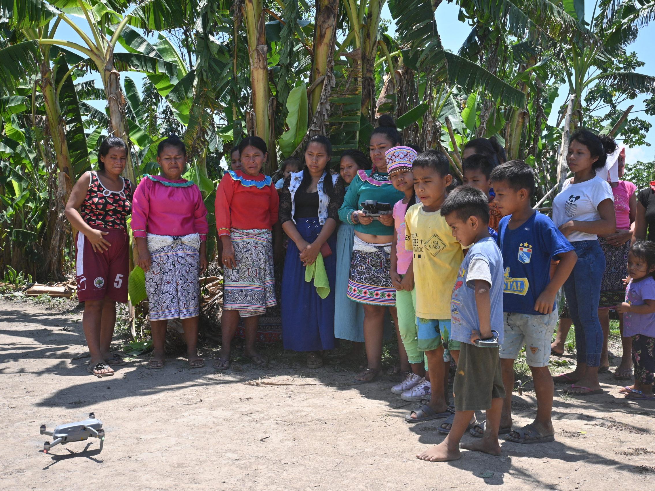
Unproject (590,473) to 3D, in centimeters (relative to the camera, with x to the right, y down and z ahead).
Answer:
(119, 103, 242)

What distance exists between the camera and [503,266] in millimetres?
2817

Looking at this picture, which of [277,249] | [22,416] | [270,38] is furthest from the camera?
[270,38]

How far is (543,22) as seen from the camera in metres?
6.18

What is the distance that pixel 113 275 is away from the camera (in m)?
4.48

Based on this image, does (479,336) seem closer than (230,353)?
Yes

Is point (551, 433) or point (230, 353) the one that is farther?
point (230, 353)

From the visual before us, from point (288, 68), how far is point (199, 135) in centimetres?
114

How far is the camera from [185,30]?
722 cm

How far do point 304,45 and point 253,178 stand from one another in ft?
5.93

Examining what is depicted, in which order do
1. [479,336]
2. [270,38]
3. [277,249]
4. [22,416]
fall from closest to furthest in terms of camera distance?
[479,336] → [22,416] → [277,249] → [270,38]

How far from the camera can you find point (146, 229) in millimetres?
4359

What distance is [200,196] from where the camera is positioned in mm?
4544

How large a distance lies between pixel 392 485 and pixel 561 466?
0.85m

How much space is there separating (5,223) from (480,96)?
27.6 ft

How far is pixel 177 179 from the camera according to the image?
452cm

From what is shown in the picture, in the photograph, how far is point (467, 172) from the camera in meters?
3.65

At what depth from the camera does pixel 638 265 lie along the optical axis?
12.4 feet

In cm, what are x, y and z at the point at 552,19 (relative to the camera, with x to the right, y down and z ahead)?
(253, -254, 603)

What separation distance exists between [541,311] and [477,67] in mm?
3569

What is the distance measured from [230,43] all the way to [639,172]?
1199cm

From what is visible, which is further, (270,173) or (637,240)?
(270,173)

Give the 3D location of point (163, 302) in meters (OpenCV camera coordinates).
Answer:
(-1.30, 0.45, 4.33)
